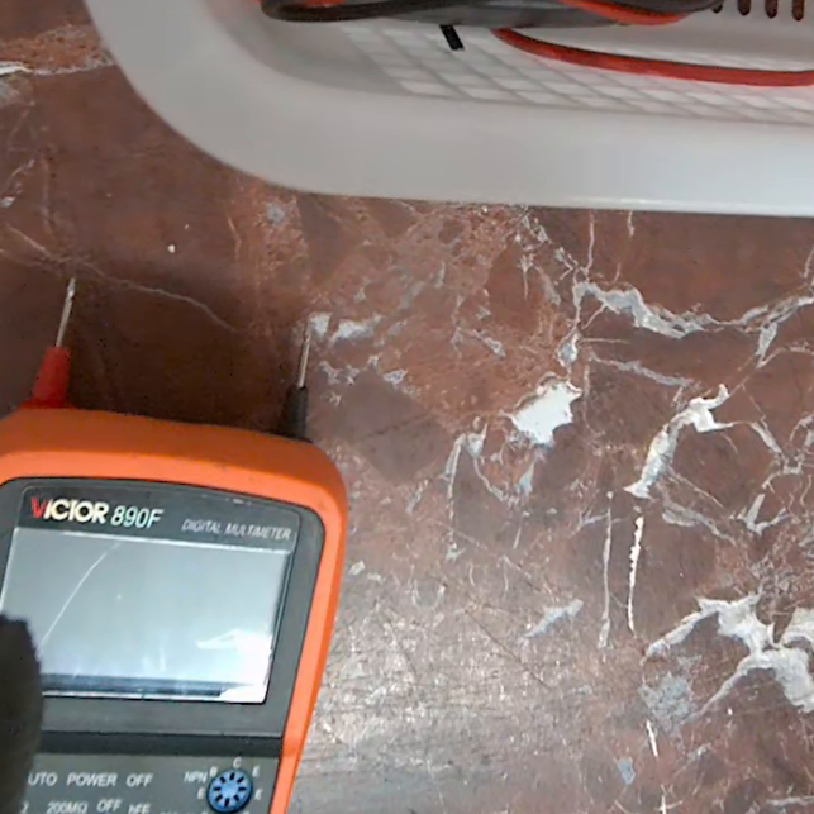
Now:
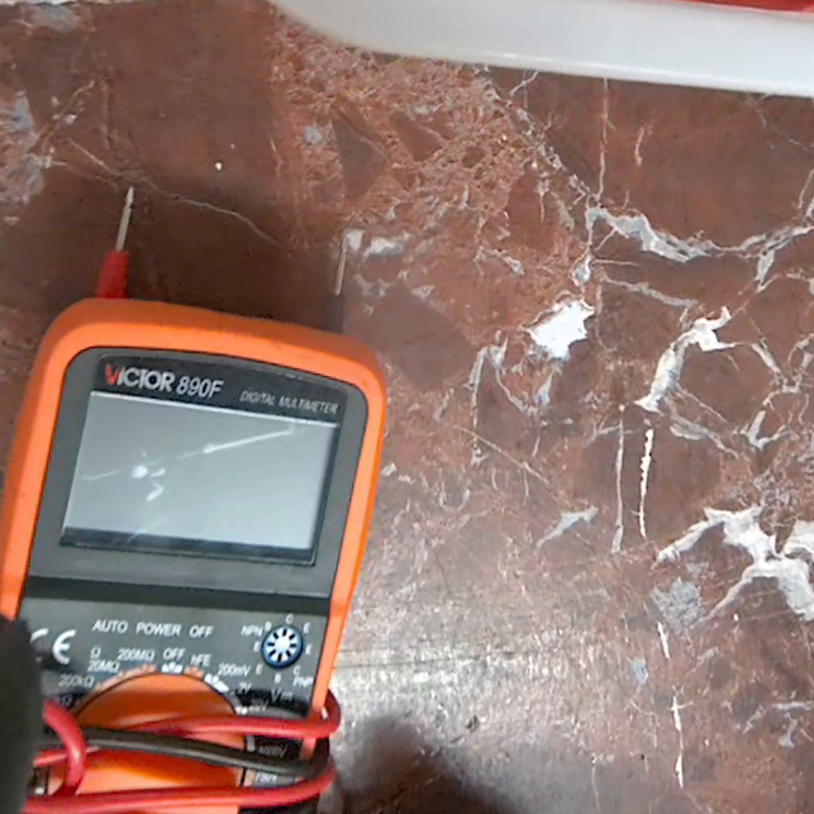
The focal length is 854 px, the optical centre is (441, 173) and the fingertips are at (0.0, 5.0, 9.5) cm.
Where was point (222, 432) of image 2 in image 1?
[162, 565]
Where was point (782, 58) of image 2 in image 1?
[777, 168]
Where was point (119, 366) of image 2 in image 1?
[46, 498]
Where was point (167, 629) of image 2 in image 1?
[102, 779]
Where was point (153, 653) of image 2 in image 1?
[86, 806]
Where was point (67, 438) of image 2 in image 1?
out of view
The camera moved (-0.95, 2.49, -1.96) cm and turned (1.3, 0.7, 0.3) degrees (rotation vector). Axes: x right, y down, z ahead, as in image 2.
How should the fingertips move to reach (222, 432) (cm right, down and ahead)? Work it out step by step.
In image 1: (162, 565)
Lens distortion: small
Without the rotation = (162, 565) rotated by (-1.3, -0.7, -0.3) degrees = (149, 592)
Shift in y = 592 - 432 = 160 px
Pixels from centre = 592 - 173 = 419 px
Depth = (focal length * move down - pixels from centre * move ahead) / shift = (854 * 2.49 - 419 * (-1.96)) / 160 = (2126.46 - (-821.24)) / 160 = 2947.7 / 160 = 18.4 cm
Right of the camera ~ -4.7 cm
Down from the camera ~ 5.2 cm
From the fingertips = (right, down, depth) - fingertips = (-4.7, 5.2, 18.4) - (0.0, 5.0, 9.5) = (-4.7, 0.2, 8.9) cm
Between the fingers? no
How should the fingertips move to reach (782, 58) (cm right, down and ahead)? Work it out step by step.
In image 1: (777, 168)
Lens distortion: small
Without the rotation = (777, 168) rotated by (-1.3, -0.7, -0.3) degrees = (765, 186)
Shift in y = 186 - 58 = 128 px
Pixels from centre = 186 - 173 = 13 px
Depth = (focal length * move down - pixels from centre * move ahead) / shift = (854 * 2.49 - 13 * (-1.96)) / 128 = (2126.46 - (-25.48)) / 128 = 2151.94 / 128 = 16.8 cm
Right of the camera ~ 6.8 cm
Down from the camera ~ -2.1 cm
From the fingertips = (right, down, depth) - fingertips = (6.8, -2.1, 16.8) - (0.0, 5.0, 9.5) = (6.8, -7.1, 7.3) cm
Between the fingers? no
